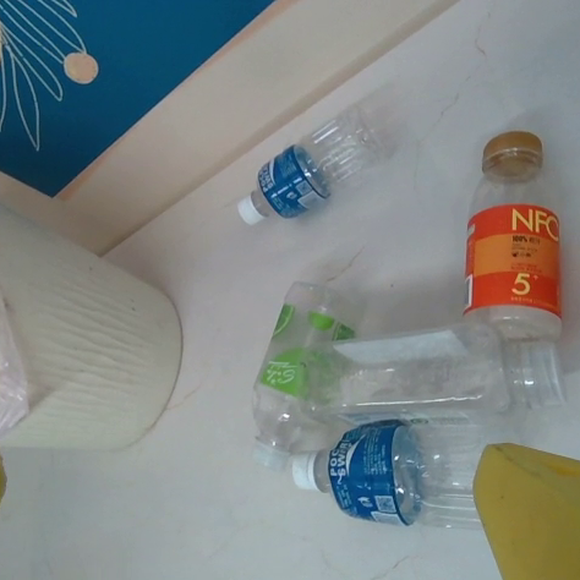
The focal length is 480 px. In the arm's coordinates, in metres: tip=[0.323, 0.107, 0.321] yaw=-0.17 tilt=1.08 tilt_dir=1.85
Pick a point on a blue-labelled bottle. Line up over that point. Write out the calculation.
Blue-labelled bottle: at (327, 159)
Where the gripper would land: (538, 509)
Gap right in the picture: about -0.095 m
Gap up in the picture: about 0.304 m
Picture right, in the arm's axes = (cos(yaw), sin(yaw)) = (cos(-0.17), sin(-0.17)) = (0.986, -0.169)
Picture up, in the arm's axes = (-sin(yaw), cos(yaw)) = (0.169, 0.986)
Move = gap right * picture right + gap up * picture up = -0.095 * (0.986, -0.169) + 0.304 * (0.169, 0.986) = (-0.042, 0.316) m
Goal = tip + move = (0.323, 0.107) + (-0.042, 0.316) = (0.281, 0.423) m
Length of the move = sqrt((-0.042)^2 + 0.316^2) = 0.319 m
Lined up already (within 0.02 m)? 0.319 >= 0.02, so no
